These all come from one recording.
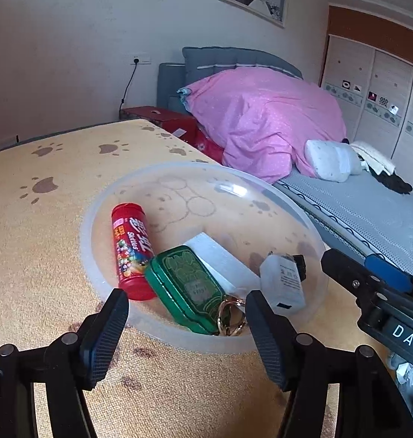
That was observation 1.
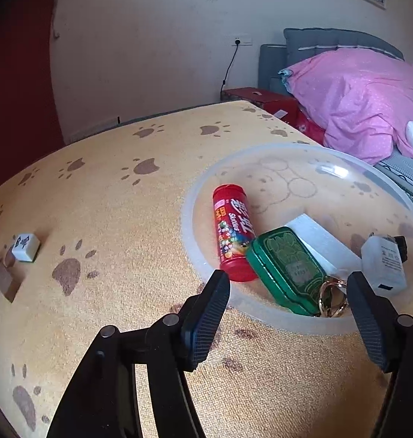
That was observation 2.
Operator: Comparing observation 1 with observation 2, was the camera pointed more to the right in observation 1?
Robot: yes
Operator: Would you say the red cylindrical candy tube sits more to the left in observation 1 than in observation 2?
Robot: yes
